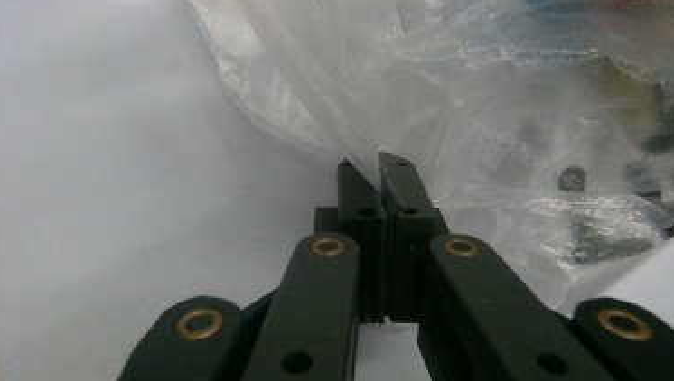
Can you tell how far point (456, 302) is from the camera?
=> around 6.1 centimeters
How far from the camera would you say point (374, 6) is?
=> around 13.6 centimeters
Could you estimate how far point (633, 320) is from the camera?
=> around 5.7 centimeters
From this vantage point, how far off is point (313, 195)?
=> around 11.5 centimeters
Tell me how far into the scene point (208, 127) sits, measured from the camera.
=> around 11.8 centimeters
